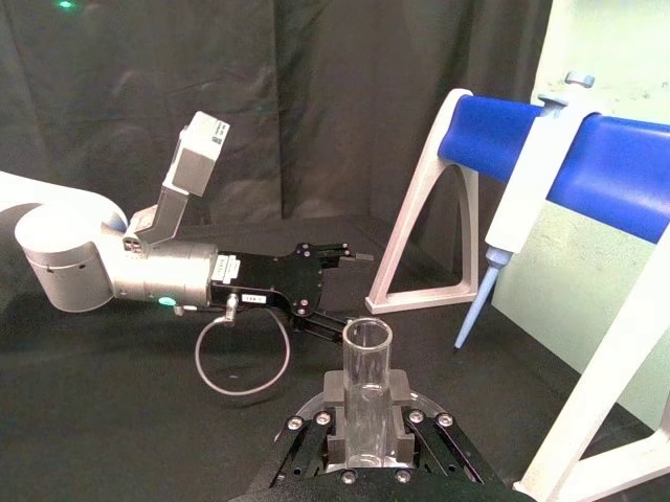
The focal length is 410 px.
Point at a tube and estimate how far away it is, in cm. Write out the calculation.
Location: (366, 373)
Endpoints: (344, 392), (389, 392)
Size in pixels = 389 − 344 = 45 px
Physical size ≈ 1.5 cm
Depth = focal length × physical size / size in pixels = 410 × 1.5 / 45 = 13.7 cm
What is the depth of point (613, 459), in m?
0.333
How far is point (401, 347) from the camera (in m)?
0.481
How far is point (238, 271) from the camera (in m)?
0.364
